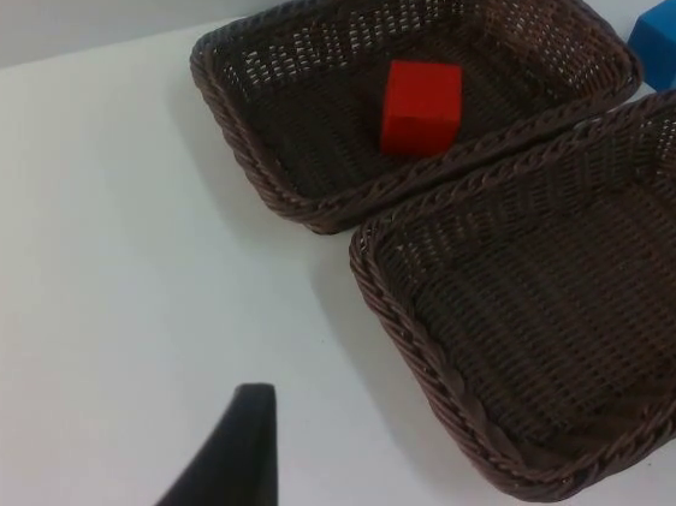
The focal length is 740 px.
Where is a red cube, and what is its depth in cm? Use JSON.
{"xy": [420, 107], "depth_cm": 51.1}
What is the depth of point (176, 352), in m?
0.487
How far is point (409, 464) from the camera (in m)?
0.442
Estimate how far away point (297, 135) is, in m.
0.568
